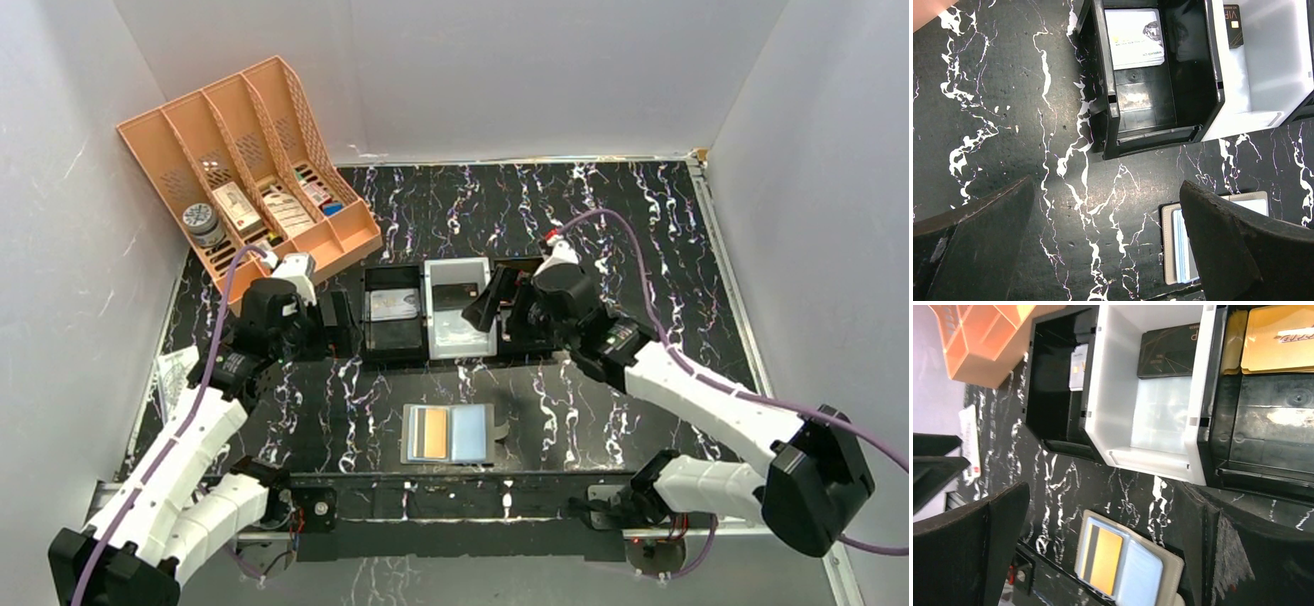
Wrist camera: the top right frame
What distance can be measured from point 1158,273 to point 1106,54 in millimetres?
271

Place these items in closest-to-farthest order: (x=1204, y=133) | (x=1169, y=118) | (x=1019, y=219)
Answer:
(x=1019, y=219) < (x=1204, y=133) < (x=1169, y=118)

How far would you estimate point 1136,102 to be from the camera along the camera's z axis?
296 millimetres

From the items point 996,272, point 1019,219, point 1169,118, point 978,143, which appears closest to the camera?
point 996,272

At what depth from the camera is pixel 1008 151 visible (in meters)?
0.262

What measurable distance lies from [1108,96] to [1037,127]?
0.102 meters

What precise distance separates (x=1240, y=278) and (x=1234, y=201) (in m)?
0.285

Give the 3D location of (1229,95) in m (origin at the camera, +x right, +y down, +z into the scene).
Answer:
(0.119, -0.057, 0.241)

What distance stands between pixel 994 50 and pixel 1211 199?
25.5 centimetres

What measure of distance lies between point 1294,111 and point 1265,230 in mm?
297

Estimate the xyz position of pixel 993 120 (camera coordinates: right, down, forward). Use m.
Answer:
(-0.122, -0.033, 0.257)

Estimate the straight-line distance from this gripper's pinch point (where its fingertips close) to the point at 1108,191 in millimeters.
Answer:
147

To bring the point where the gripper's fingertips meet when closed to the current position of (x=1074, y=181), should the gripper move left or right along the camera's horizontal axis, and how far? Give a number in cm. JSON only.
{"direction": "left", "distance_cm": 3.8}

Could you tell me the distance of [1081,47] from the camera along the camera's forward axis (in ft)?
0.915

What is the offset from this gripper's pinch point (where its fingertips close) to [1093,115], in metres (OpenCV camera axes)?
(-0.016, -0.061, 0.130)

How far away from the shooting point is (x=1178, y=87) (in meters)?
0.296

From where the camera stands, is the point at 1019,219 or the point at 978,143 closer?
the point at 1019,219

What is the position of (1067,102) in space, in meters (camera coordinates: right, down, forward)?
(-0.047, -0.056, 0.277)

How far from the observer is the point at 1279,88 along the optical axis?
30.0 centimetres

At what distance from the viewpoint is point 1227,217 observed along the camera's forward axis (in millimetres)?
89

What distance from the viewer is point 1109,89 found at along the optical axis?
208mm

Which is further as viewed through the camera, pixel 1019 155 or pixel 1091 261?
pixel 1091 261

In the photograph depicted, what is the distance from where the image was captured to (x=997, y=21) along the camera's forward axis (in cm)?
25.5

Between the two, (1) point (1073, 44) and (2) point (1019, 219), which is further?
(1) point (1073, 44)

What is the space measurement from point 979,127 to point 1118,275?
0.768 ft

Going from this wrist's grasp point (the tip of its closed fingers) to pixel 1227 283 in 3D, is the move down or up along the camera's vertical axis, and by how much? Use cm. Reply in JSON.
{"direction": "down", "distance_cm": 2.9}

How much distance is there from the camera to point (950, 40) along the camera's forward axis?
0.800 ft
